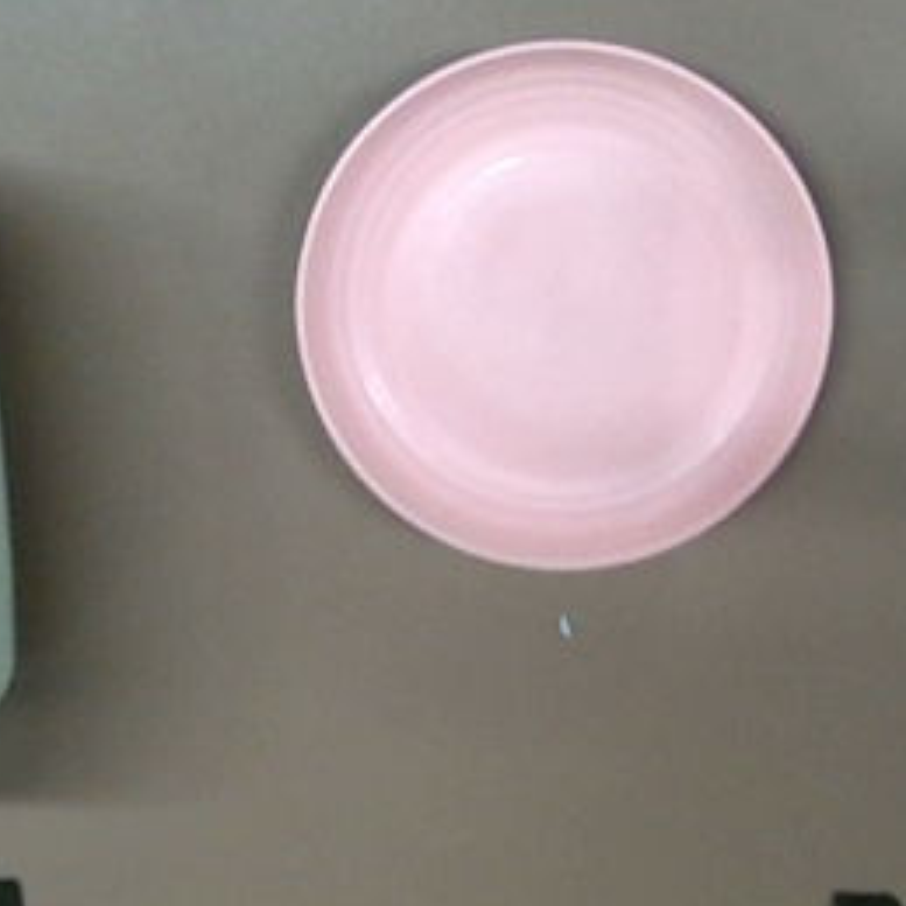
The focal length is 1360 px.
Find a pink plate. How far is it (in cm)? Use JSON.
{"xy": [564, 302], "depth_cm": 52.2}
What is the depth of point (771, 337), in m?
0.517
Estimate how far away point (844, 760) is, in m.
0.575
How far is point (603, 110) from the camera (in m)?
0.498
